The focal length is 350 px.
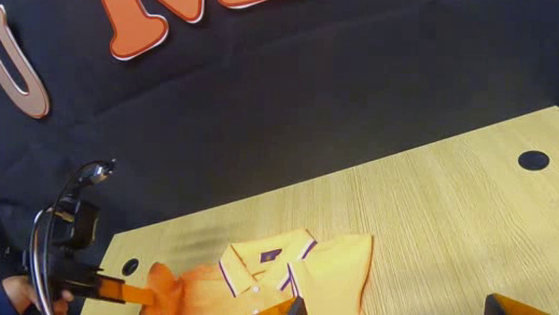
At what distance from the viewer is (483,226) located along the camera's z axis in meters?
0.410

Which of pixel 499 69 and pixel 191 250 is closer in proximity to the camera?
pixel 499 69

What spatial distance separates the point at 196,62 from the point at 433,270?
484 mm

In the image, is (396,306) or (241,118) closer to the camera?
(396,306)

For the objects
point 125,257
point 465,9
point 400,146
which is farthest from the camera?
point 125,257

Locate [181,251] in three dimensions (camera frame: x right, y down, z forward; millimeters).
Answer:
(-209, 209, 664)

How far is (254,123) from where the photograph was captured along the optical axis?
1.974ft

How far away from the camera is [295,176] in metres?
0.689

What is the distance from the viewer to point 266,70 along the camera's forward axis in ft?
1.731

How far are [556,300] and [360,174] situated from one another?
0.435 metres

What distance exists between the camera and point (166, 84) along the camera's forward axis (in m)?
0.549

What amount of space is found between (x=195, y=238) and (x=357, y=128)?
1.335 ft

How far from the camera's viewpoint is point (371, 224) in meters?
0.516

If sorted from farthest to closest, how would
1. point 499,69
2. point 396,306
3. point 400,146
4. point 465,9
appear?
point 400,146 > point 499,69 > point 465,9 > point 396,306

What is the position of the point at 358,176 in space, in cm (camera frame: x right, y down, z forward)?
(14.8, 4.1, 64.0)

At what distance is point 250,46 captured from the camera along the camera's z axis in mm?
499

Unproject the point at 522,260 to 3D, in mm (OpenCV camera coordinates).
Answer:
(291, 150, 331)

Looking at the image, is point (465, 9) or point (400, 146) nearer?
point (465, 9)

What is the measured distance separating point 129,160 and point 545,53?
0.833 meters

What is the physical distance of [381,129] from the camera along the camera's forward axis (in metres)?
0.602

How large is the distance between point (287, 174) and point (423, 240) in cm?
32.2

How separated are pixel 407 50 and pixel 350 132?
0.648 ft

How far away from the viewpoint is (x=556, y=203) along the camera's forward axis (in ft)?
1.212
